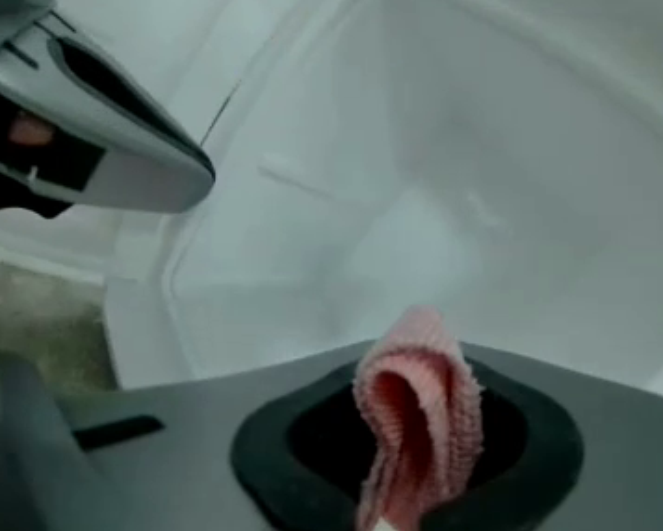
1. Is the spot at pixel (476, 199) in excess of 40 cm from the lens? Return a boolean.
false
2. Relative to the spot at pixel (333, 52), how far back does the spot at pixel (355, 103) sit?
~3.9 cm
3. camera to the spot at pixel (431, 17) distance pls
~11.7 cm
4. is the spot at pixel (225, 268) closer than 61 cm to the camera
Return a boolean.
true
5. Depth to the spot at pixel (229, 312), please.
~27.8 cm
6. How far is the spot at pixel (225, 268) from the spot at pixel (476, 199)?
~24.3 cm
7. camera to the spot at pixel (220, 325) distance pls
~26.5 cm
